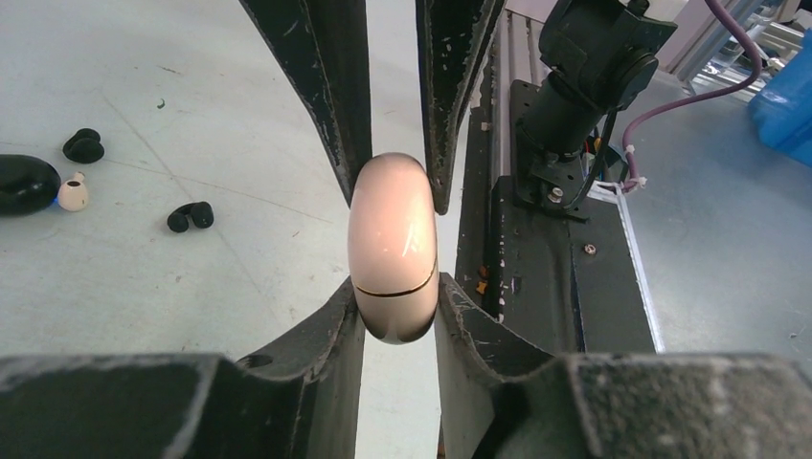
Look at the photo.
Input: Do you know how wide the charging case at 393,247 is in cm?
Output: 2.3 centimeters
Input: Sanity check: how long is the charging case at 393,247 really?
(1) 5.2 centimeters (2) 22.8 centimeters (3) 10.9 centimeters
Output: 1
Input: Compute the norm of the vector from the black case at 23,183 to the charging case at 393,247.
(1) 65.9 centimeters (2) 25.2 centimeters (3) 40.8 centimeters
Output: 2
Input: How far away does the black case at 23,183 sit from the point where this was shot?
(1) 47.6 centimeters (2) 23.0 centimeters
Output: 2
